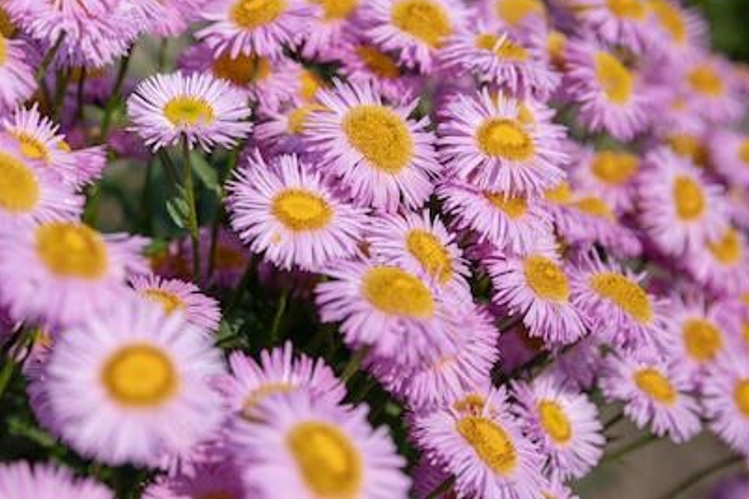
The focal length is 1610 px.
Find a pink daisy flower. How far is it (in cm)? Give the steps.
Location: (133, 385)
Opposite edges: (43, 387), (210, 385)
Size in pixels = √((210 - 43)² + (387 - 385)²) = 167 px
Actual size ≈ 3.1 cm
Depth = focal length × actual size / size in pixels = 1610 × 3.1 / 167 = 29.9 cm
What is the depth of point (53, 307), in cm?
30.2
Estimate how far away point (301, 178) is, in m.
0.372
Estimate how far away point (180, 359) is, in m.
0.305
